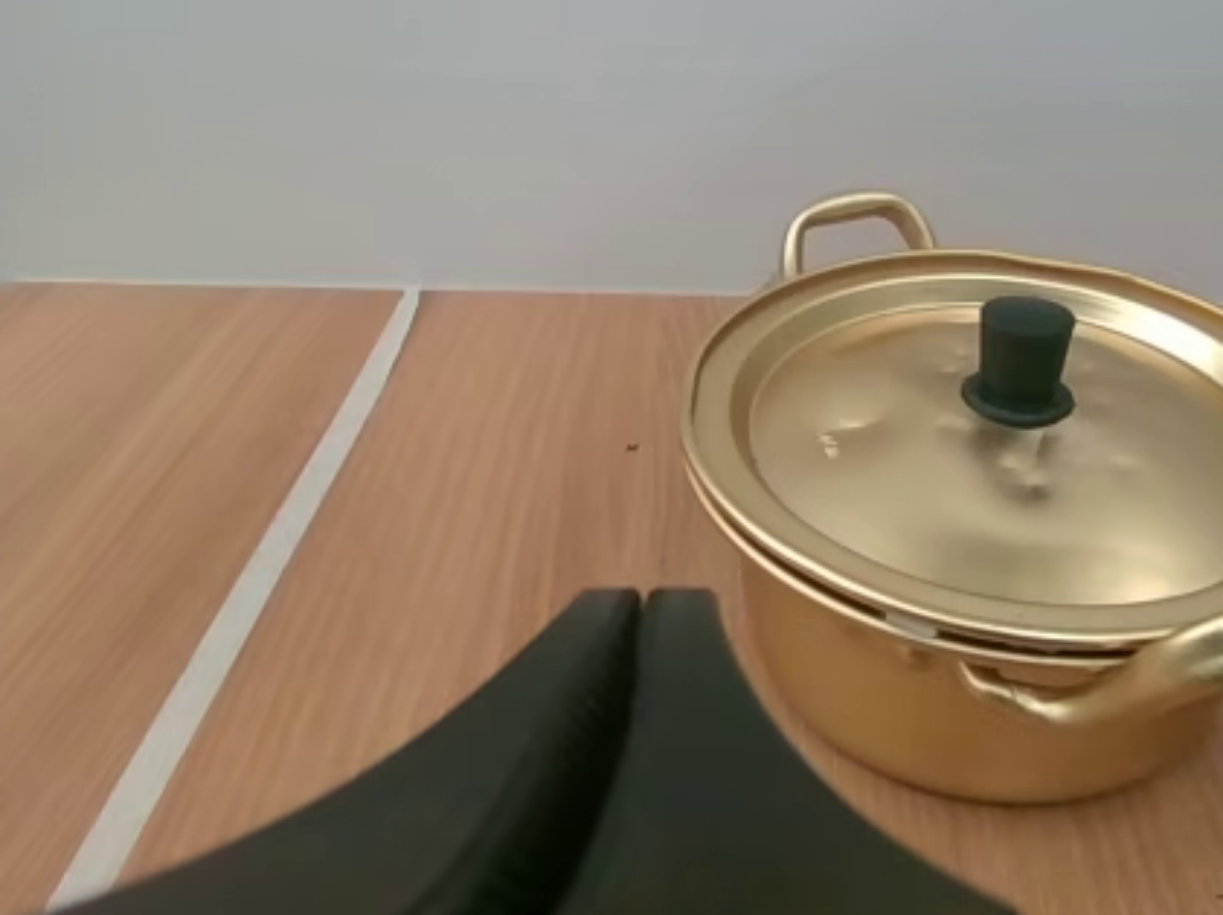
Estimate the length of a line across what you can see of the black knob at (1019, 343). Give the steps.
True span: about 3.3 cm
Edges: (1016, 428), (1021, 295)
Apparent span = sqrt((1021 - 1016)^2 + (428 - 295)^2) = 133 px
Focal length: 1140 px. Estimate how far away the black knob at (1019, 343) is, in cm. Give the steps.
Distance = focal length * true span / apparent span = 1140 * 3.3 / 133 = 28.3 cm
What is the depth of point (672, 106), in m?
0.45
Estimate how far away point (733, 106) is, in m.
0.45
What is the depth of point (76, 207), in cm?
47.4
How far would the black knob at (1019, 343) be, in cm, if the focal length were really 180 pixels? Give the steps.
Distance = focal length * true span / apparent span = 180 * 3.3 / 133 = 4.5 cm
